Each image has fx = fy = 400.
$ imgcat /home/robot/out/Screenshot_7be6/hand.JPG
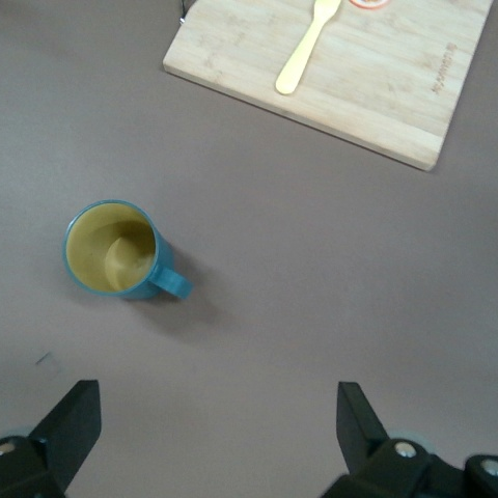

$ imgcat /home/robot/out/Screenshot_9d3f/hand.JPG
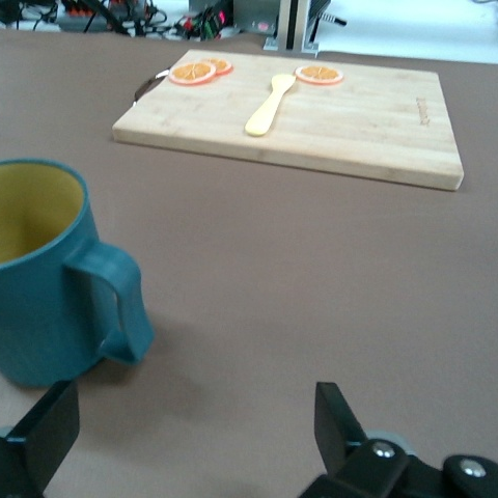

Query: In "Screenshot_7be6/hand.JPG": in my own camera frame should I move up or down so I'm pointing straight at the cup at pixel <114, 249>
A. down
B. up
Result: B
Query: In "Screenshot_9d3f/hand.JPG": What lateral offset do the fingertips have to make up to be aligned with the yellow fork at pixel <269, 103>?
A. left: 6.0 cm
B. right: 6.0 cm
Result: B
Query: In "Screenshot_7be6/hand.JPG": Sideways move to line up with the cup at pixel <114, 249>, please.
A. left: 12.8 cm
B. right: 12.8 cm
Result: A
